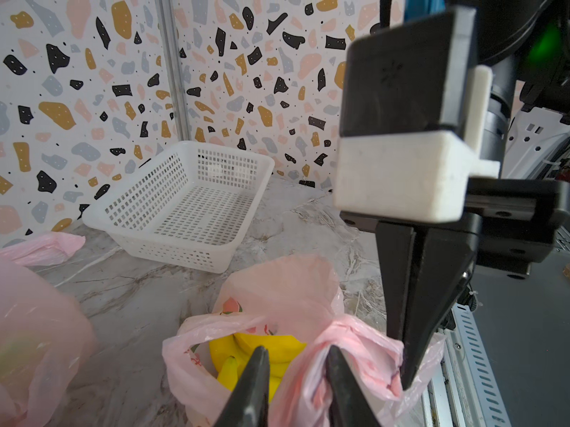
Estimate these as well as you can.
Find the difference in distance from the camera, point (179, 25) versus point (500, 36). -> 58.4 cm
From where this photo was taken, how far away is point (184, 207)? -> 60.1 cm
Say how far point (184, 207) is from point (423, 40). -> 61.0 cm
Does point (423, 40) appear closer to the camera than point (385, 353) in this picture? -> Yep
How much farther away does point (121, 139) sit than point (290, 246)? -> 8.6 cm
